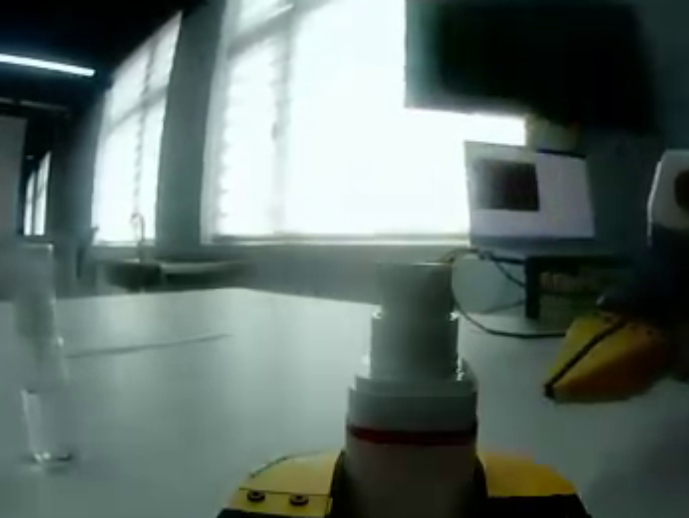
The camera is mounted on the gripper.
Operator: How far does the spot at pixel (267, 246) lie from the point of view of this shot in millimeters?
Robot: 1856
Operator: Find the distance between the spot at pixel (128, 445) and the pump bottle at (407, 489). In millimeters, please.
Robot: 213
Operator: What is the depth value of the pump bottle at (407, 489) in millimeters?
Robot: 80
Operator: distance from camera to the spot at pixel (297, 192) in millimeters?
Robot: 1825
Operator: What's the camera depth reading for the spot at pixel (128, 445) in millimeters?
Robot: 218
